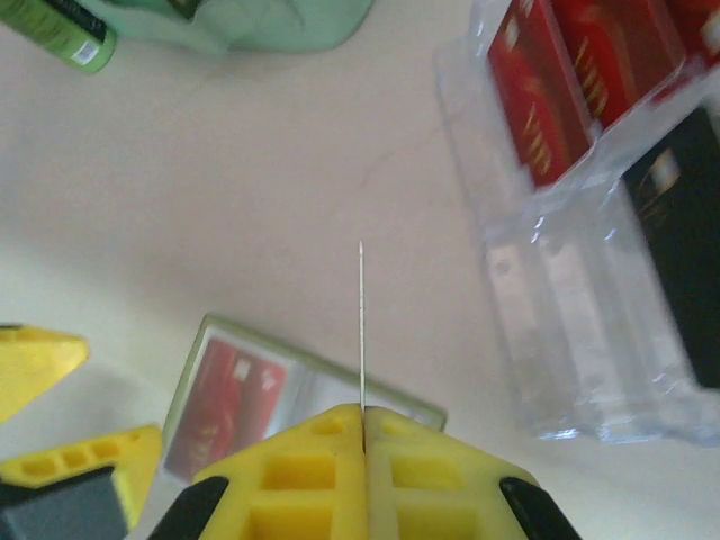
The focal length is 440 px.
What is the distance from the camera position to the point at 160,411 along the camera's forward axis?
0.295 metres

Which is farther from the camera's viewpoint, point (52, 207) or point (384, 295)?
point (52, 207)

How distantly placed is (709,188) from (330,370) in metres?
0.192

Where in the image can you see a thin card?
(360, 326)

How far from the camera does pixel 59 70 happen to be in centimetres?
39.9

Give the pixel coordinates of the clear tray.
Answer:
[585,282]

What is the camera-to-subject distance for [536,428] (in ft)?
0.700

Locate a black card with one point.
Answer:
(686,249)

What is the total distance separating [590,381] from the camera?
0.682ft

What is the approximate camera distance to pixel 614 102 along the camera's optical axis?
6.43 inches

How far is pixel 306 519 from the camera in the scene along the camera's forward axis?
6.0cm

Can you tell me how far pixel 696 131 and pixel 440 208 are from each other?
0.409 feet

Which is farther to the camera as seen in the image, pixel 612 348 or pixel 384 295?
pixel 384 295

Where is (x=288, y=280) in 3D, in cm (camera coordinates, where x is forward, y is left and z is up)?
(27.6, 4.3, -0.7)

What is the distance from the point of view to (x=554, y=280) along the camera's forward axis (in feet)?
0.724

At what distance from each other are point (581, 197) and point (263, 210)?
7.39 inches

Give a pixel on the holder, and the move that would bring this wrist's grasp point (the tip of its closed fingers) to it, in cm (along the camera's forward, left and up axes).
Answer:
(242, 406), offset (16.5, 6.9, -4.7)

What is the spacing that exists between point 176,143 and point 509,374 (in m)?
0.281

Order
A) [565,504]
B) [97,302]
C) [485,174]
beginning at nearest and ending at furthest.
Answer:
[565,504], [485,174], [97,302]

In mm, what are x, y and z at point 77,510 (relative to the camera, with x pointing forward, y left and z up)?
(162, 104, -89)

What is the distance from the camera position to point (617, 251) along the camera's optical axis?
21.2cm
